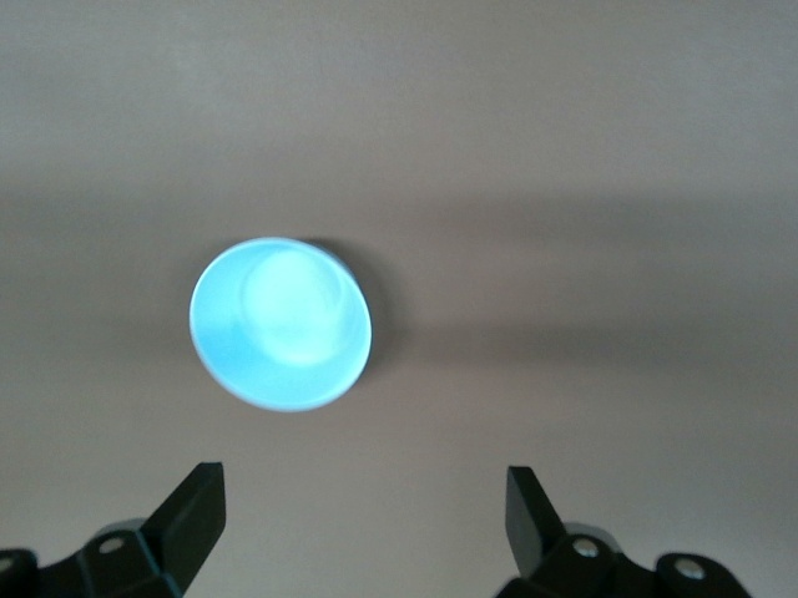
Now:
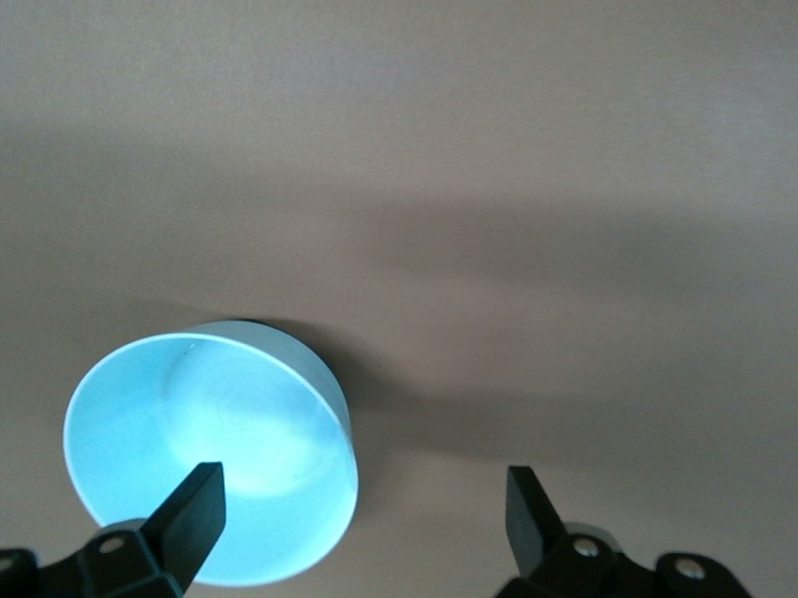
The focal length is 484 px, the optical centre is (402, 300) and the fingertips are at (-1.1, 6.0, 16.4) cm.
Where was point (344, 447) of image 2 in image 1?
[363, 321]
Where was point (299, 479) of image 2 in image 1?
[334, 349]
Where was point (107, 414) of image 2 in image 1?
[212, 302]
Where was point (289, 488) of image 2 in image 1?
[327, 357]
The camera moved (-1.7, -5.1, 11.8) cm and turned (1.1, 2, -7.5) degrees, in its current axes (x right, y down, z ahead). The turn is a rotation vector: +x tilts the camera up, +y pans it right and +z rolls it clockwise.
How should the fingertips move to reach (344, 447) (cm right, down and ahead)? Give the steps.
In image 1: (363, 321)
Lens distortion: small
Corrected for the turn = (363, 321) rotated by (-1.1, -2, 7.5) degrees = (343, 324)
Shift in y = 324 - 447 = -123 px
Pixels from centre = 324 - 300 = 24 px
Depth = (focal length · move down - pixels from centre · move ahead) / shift = (484 · (-5.1) - 24 · 11.8) / (-123) = (-2468.4 - 283.2) / (-123) = -2751.6 / (-123) = 22.4 cm
Right of the camera = (x - centre x) · depth / focal length = (344 - 402) · 22.4 / 484 = -2.7 cm
Down from the camera = (y - centre y) · depth / focal length = (447 - 300) · 22.4 / 484 = 6.8 cm
Offset = (right, down, depth) - fingertips = (-2.7, 6.8, 22.4) - (-1.1, 6.0, 16.4) = (-1.6, 0.8, 6.0) cm
Between the fingers? no
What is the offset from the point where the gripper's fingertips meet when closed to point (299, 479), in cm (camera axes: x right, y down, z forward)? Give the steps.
In image 1: (334, 349)
Lens distortion: small
Corrected for the turn = (334, 349) rotated by (-1.1, -2, 7.5) degrees = (310, 348)
Shift in y = 348 - 479 = -131 px
Pixels from centre = 348 - 300 = 48 px
Depth = (focal length · move down - pixels from centre · move ahead) / shift = (484 · (-5.1) - 48 · 11.8) / (-131) = (-2468.4 - 566.4) / (-131) = -3034.8 / (-131) = 23.2 cm
Right of the camera = (x - centre x) · depth / focal length = (299 - 402) · 23.2 / 484 = -4.9 cm
Down from the camera = (y - centre y) · depth / focal length = (479 - 300) · 23.2 / 484 = 8.6 cm
Offset = (right, down, depth) - fingertips = (-4.9, 8.6, 23.2) - (-1.1, 6.0, 16.4) = (-3.8, 2.6, 6.8) cm
Between the fingers? no
